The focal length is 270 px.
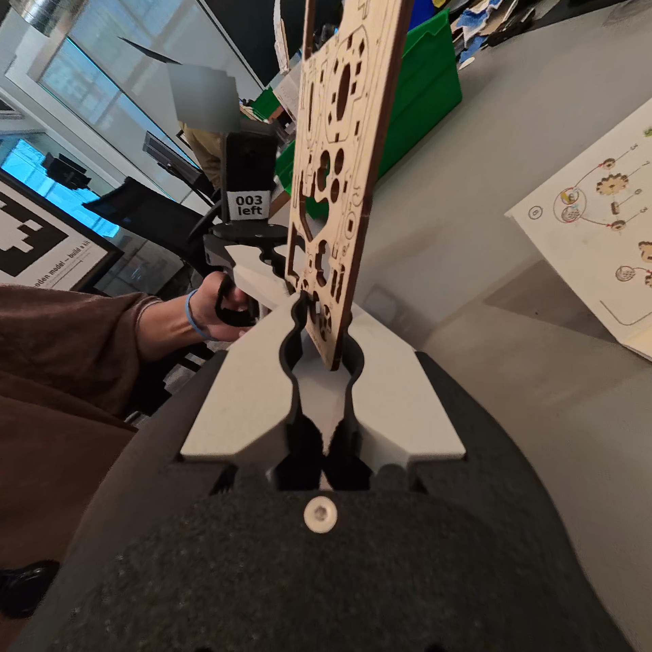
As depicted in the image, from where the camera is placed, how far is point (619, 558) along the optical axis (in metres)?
0.11

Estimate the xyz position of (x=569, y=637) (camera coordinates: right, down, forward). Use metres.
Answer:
(0.033, 0.042, 0.037)

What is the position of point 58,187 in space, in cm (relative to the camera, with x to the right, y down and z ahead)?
(-356.1, -184.7, 364.2)

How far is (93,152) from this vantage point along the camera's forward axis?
12.953 ft

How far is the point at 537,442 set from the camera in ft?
0.46

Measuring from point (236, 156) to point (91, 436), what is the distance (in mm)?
311

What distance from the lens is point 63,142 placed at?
3653 mm

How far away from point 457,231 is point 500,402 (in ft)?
0.56

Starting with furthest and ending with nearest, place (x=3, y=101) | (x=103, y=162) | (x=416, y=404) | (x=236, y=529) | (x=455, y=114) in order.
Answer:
1. (x=103, y=162)
2. (x=3, y=101)
3. (x=455, y=114)
4. (x=416, y=404)
5. (x=236, y=529)

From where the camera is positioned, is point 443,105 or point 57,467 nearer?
point 57,467

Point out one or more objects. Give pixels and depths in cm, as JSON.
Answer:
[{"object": "green bin", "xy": [416, 106], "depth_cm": 39.3}, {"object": "thin laser-cut wooden sheet", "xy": [367, 88], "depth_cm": 8.6}]

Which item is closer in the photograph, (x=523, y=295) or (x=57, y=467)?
(x=523, y=295)

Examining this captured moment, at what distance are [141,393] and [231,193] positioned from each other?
317 mm

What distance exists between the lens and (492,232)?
0.771ft

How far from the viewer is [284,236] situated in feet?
0.81

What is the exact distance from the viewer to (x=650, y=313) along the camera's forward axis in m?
0.14

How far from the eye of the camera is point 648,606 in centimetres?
9.7

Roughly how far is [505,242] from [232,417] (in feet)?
0.80
